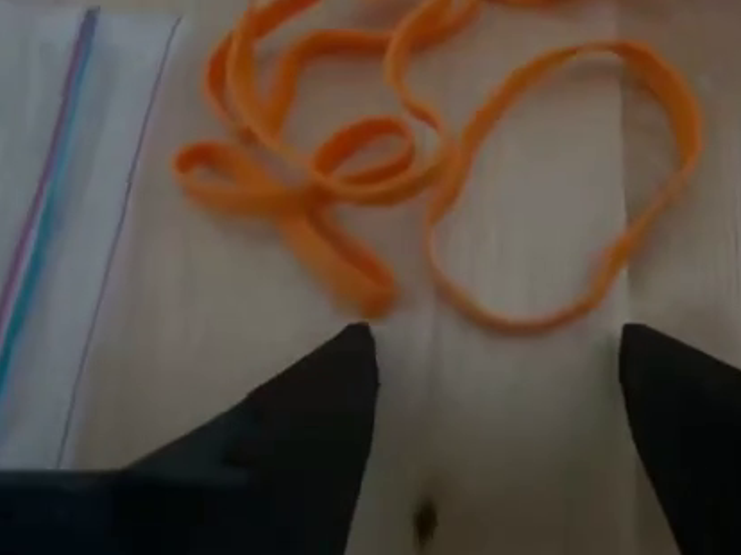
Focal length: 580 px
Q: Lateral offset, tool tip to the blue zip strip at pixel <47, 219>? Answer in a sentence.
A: Lining my fingers up with the blue zip strip at pixel <47, 219> takes a sideways move of 9.0 cm left.
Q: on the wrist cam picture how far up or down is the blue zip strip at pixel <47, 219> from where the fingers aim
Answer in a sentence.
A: For the arm to point straight at the blue zip strip at pixel <47, 219>, its up/down shift in the gripper's own frame is 2.3 cm up.
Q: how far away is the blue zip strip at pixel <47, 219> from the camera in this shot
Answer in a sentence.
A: The distance between the camera and the blue zip strip at pixel <47, 219> comes out to 11.4 cm.
